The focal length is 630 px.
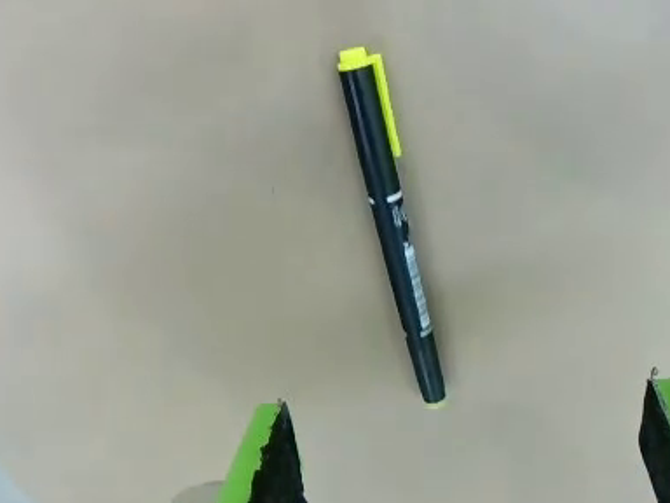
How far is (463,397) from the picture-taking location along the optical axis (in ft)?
0.794

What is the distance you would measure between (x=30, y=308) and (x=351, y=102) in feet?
0.504

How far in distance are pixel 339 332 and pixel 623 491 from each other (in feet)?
0.530

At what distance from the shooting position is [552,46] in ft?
0.607

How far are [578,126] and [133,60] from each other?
149 mm

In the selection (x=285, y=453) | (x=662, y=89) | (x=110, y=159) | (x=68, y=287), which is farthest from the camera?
(x=68, y=287)

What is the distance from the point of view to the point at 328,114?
0.199m

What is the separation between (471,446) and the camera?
9.94 inches

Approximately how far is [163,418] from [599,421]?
184 mm

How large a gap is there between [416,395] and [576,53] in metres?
0.141

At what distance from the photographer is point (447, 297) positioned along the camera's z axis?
224 millimetres

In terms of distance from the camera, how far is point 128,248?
0.730ft

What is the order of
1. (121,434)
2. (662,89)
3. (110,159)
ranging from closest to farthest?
(662,89)
(110,159)
(121,434)

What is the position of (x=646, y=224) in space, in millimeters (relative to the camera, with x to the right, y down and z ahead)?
(112, -9, 208)

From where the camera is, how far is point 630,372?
0.235 metres

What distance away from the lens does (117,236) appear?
22.1 centimetres

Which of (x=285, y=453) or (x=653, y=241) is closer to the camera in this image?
(x=285, y=453)

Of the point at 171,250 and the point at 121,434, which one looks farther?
the point at 121,434

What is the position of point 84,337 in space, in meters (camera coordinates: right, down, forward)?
(-0.101, 0.035, 0.240)

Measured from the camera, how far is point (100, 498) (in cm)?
27.9

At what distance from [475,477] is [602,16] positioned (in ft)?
0.638

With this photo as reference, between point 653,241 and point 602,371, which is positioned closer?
point 653,241

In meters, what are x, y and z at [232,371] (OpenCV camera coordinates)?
(-0.040, 0.046, 0.242)
